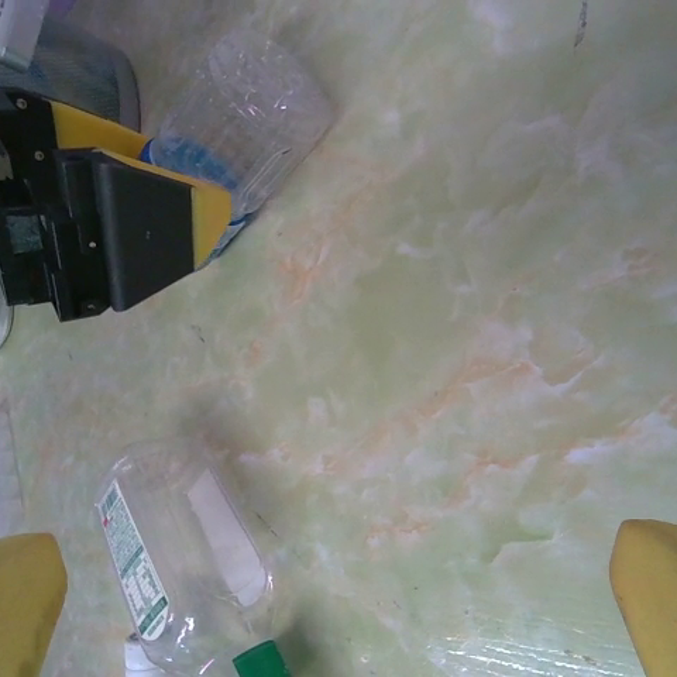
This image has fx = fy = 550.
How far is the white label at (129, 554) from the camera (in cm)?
27.3
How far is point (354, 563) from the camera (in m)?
0.246
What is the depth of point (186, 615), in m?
0.240
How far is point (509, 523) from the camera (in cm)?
19.9
